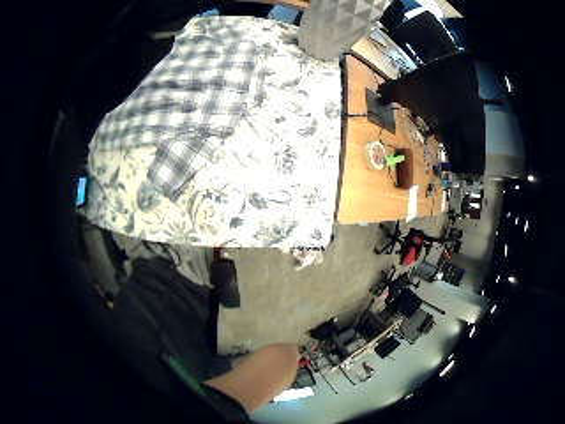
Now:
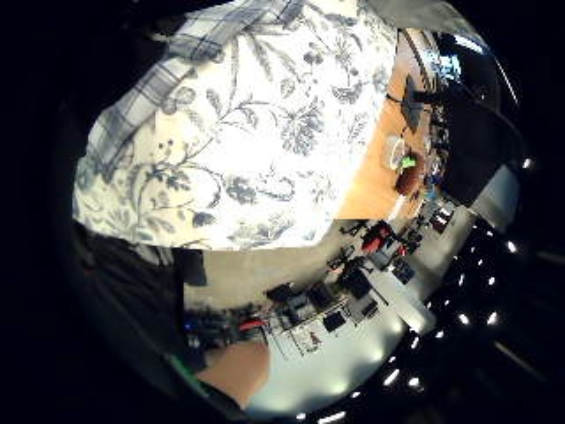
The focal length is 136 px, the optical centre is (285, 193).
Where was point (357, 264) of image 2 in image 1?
[402, 281]
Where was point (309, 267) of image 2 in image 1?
[352, 299]
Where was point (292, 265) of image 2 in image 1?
[332, 300]
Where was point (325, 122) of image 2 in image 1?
[298, 152]
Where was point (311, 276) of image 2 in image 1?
[356, 308]
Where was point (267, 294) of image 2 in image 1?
[311, 333]
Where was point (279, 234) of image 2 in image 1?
[289, 232]
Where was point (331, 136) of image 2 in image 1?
[305, 159]
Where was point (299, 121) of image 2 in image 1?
[282, 155]
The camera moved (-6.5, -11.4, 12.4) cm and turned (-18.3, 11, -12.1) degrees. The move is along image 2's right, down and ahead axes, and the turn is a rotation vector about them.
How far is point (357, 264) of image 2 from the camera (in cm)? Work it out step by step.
Same point in image 1: (402, 281)
Lens distortion: too large to triangulate
Depth ≈ 241.4 cm
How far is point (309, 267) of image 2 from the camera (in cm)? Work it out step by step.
Same point in image 1: (352, 299)
Lens distortion: too large to triangulate
Depth ≈ 244.7 cm
